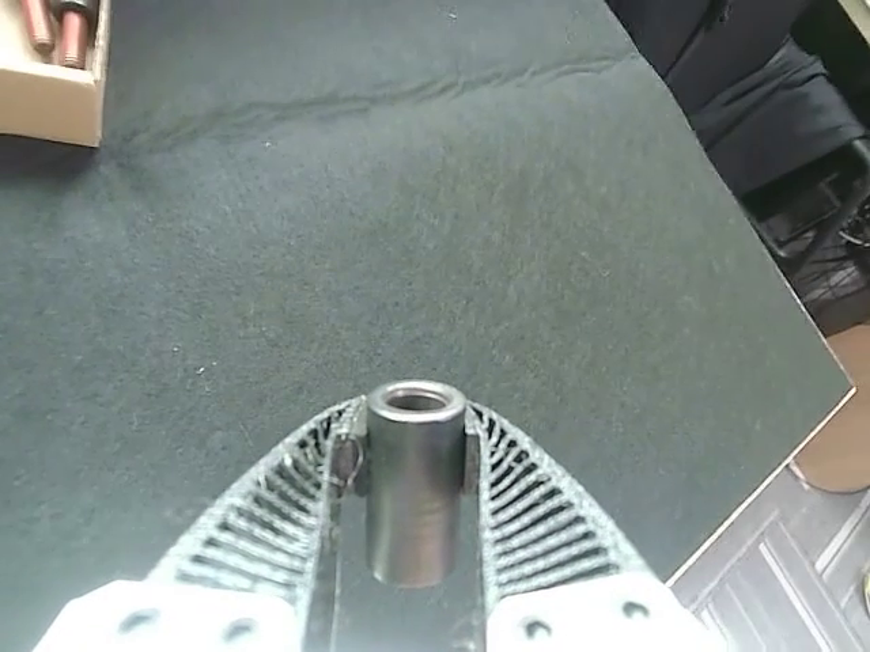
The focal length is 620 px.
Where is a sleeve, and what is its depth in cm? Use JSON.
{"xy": [411, 504], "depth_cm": 12.4}
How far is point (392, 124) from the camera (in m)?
0.367
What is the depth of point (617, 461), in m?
0.344
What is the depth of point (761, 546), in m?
1.169
